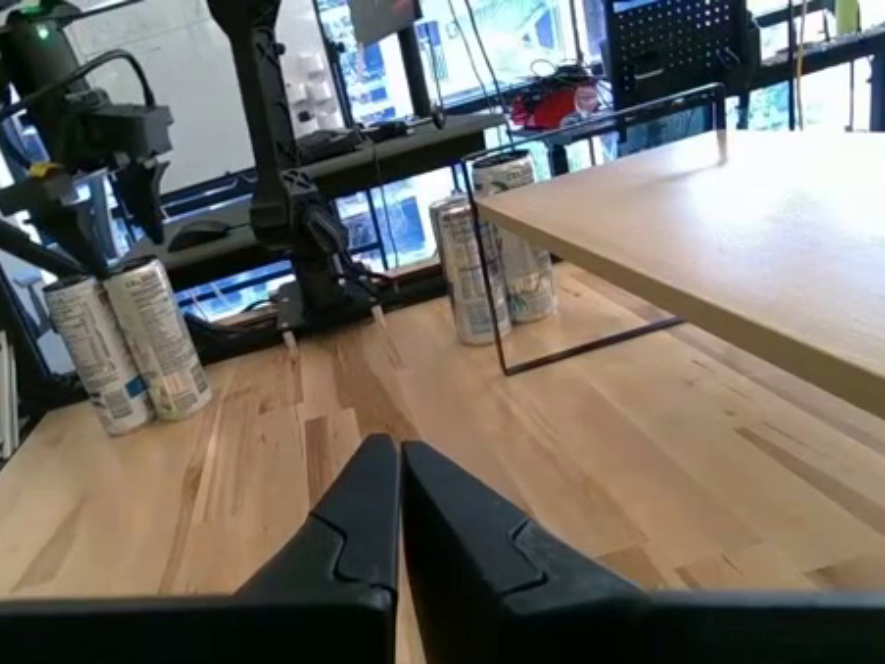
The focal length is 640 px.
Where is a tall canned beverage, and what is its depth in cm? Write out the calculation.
Location: (449, 212)
Endpoints: (455, 194), (488, 344)
Apparent span = √((488 − 455)² + (344 − 194)²) = 154 px
Actual span ≈ 14.1 cm
Distance from the camera = focal length × actual span ÷ apparent span = 640 × 14.1 ÷ 154 = 58.6 cm
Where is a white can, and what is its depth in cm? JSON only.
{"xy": [506, 169], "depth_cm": 56.2}
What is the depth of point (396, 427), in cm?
50.2
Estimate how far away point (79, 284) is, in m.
0.580
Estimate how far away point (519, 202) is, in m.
0.433
